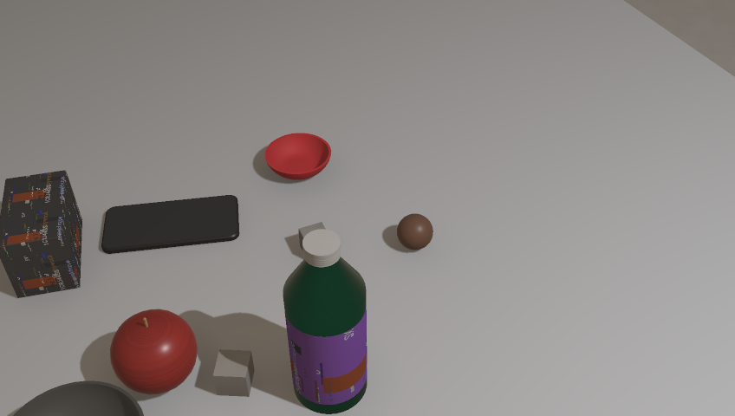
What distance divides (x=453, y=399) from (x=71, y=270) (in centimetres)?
41.1

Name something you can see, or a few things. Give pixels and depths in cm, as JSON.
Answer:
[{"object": "box", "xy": [41, 234], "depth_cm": 80.5}, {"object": "bottle", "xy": [326, 327], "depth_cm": 65.4}]

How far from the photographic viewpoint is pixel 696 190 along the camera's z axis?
0.963 metres

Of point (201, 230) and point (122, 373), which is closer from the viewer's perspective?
point (122, 373)

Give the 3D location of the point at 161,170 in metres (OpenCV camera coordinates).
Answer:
(-0.254, -0.047, 0.998)

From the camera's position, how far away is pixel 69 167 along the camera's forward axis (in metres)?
1.003

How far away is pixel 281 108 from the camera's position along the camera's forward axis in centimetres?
109.3

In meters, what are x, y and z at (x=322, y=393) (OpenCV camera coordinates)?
(-0.039, 0.164, 0.715)

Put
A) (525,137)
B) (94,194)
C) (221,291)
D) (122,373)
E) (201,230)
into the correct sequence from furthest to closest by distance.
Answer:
(525,137) → (94,194) → (201,230) → (221,291) → (122,373)

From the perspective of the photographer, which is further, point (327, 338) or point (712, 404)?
point (712, 404)

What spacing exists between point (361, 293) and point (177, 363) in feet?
0.608

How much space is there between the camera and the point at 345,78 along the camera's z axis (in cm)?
114.8

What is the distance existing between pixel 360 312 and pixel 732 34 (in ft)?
7.438

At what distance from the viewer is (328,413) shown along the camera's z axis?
73.5 cm

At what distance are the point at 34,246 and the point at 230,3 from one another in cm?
64.3

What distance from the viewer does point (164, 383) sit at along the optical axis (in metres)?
0.719

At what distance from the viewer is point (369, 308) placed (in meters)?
0.829

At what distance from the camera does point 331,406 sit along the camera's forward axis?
2.390 feet
